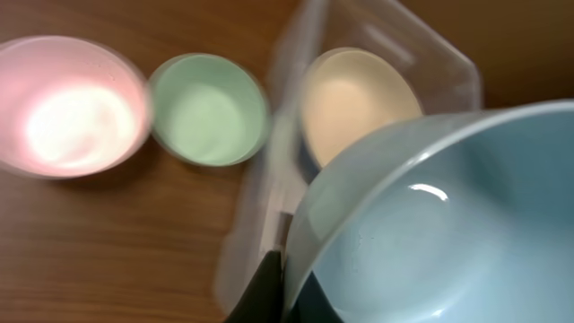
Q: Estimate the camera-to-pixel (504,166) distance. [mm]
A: 116 millimeters.
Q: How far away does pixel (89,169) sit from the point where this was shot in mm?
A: 262 millimeters.
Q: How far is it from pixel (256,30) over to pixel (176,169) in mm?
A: 224 millimeters.
